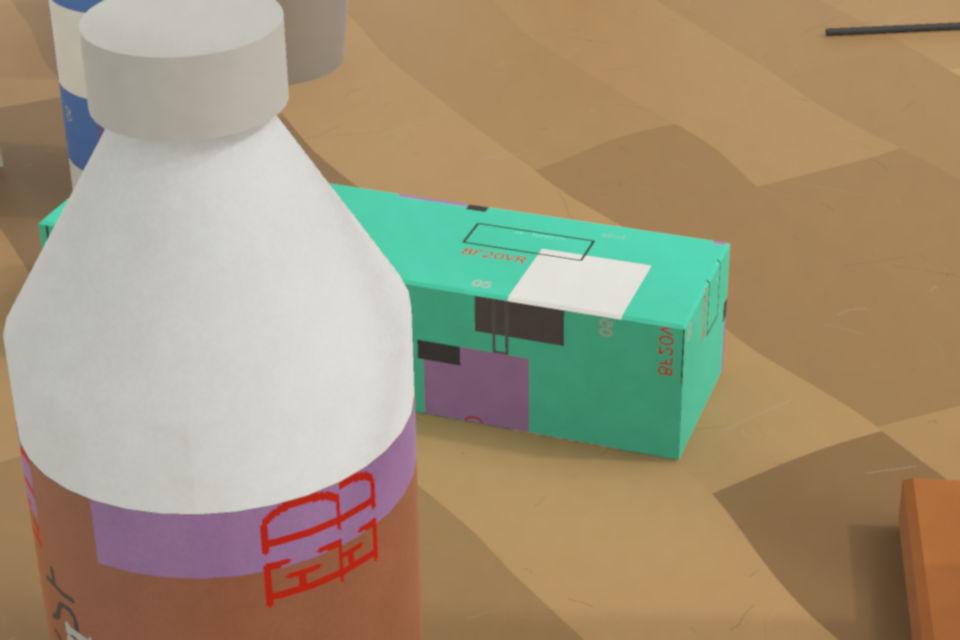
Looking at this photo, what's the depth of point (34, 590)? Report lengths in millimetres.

440 millimetres

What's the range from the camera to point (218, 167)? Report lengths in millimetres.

289 millimetres

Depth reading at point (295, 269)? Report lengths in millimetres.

294 millimetres

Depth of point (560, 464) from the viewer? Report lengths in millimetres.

481 millimetres

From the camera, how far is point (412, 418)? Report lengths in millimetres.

322 millimetres

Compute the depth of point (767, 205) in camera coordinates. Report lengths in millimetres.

601 millimetres

